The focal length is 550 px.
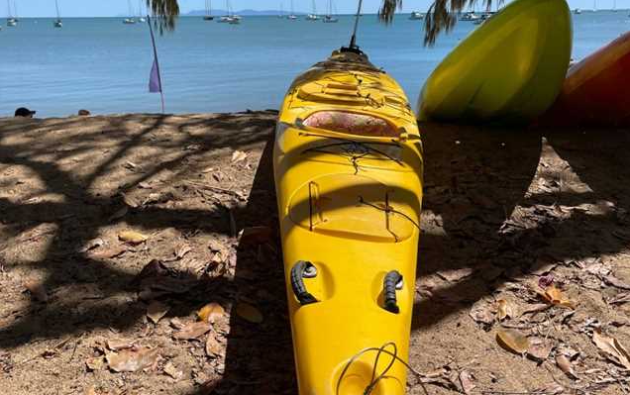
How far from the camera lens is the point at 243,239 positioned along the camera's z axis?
121 inches

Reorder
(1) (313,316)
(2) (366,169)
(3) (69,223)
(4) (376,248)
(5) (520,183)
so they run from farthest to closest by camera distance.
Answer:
(5) (520,183) > (3) (69,223) > (2) (366,169) > (4) (376,248) > (1) (313,316)

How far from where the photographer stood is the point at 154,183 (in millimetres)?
3704

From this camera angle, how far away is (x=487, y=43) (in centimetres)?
450

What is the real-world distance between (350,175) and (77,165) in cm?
230

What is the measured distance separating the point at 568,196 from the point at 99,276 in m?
2.92

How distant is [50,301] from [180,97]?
528 inches

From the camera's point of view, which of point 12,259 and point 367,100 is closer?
point 12,259

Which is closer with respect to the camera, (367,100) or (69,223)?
(69,223)

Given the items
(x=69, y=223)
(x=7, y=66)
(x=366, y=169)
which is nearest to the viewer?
(x=366, y=169)

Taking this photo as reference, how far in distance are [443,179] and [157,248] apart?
1985mm

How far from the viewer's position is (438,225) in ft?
10.7

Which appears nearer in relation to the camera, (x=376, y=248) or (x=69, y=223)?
(x=376, y=248)

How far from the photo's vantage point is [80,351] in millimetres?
2229

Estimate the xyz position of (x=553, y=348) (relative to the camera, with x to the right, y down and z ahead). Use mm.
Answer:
(1007, 640, 2286)

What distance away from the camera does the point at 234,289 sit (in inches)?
105

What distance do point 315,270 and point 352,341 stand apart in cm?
37

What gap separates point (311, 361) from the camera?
5.23ft

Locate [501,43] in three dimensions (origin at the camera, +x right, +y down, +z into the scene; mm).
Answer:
(1527, -1263, 4394)

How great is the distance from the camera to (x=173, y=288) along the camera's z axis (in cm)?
264

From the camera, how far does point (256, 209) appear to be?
3.42m

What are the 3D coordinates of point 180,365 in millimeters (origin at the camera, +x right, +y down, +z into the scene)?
(-528, 663, 2180)

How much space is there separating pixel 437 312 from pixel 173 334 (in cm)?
118
